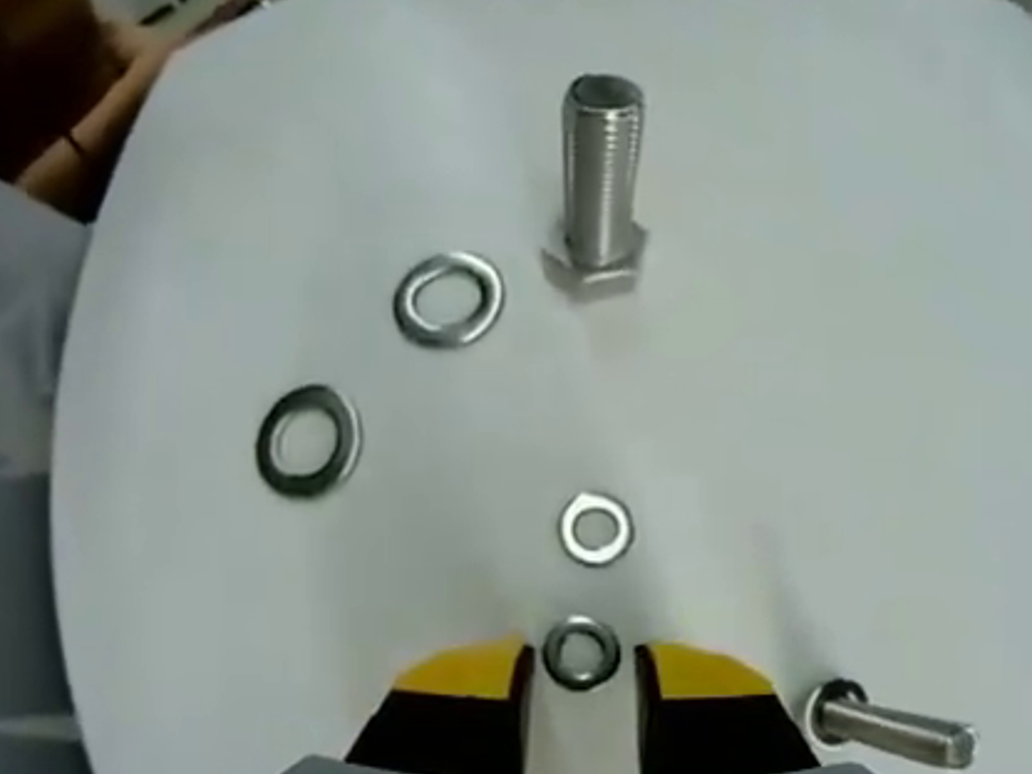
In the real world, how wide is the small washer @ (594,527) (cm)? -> about 1.9 cm
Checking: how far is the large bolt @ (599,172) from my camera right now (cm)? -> about 12.0 cm
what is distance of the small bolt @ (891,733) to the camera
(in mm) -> about 78 mm
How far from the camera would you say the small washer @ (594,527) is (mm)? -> about 135 mm
